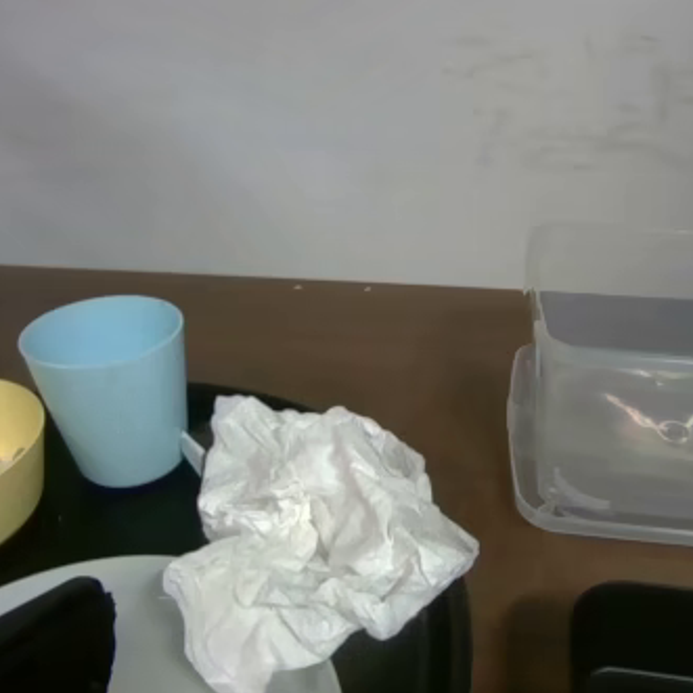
Query: Relative to the gripper, is the napkin at 336,553 on the left?
Result: yes
Query: Could you work out how far sideways the hand has to go to line up with the light-blue cup? Write numbers in words.
Result: nineteen centimetres to the left
Query: Which way is the round black tray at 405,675 from the gripper, left or right?
Result: left
Query: What's the forward offset of the round black tray from the fingertips along the tool axis? Write numbers in words.
Result: twelve centimetres
Query: Depth reading at the napkin at 336,553? Write numbers in words.
Result: twenty-seven centimetres
Query: up/down in my cam frame to face the round black tray
Result: down
Query: Tell me how much farther the gripper must advance to line up with the light-blue cup. Write numbers in words.
Result: twenty-seven centimetres
